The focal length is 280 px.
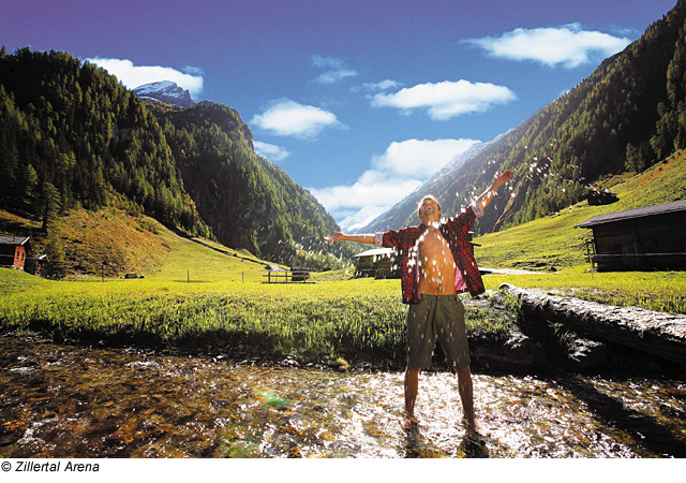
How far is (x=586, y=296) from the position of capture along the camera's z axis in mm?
10523

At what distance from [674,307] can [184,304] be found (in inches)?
669

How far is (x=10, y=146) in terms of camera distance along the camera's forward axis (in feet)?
236

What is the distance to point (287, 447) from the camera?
3.57 metres

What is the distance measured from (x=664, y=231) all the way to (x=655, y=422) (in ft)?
124

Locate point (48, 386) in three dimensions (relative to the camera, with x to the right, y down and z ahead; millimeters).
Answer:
(-5634, 2781, 5352)

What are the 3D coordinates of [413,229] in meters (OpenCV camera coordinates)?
(1.23, -0.22, 4.88)

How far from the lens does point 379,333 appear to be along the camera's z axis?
8.21 metres

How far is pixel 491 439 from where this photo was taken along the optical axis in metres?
3.78

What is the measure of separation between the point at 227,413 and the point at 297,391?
1.43 m

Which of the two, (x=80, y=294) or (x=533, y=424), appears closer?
(x=533, y=424)

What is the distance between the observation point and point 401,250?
4.88 m

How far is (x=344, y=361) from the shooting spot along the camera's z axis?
7.23m

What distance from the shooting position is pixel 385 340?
25.7ft

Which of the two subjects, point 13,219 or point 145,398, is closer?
point 145,398

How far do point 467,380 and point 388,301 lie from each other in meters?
7.07

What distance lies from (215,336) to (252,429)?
570 centimetres

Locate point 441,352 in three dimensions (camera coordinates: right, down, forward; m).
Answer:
(2.55, 2.89, 7.27)

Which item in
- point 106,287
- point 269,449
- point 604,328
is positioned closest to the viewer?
point 269,449

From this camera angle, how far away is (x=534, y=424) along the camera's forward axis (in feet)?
13.5

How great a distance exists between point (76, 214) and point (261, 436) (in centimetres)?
10374

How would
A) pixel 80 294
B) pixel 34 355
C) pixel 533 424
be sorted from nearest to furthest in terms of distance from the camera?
pixel 533 424 < pixel 34 355 < pixel 80 294

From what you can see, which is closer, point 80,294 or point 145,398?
point 145,398
